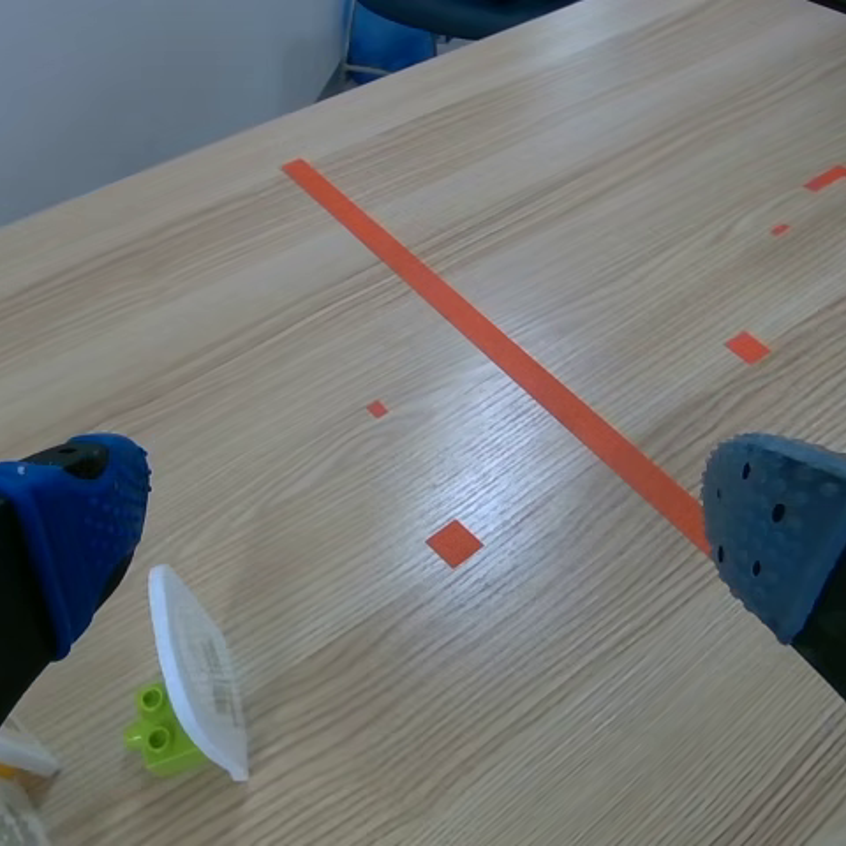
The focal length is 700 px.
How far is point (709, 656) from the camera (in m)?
0.290
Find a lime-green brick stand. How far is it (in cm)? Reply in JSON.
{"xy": [157, 732], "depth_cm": 25.7}
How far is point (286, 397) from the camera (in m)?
0.378
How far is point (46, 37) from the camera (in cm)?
105.0
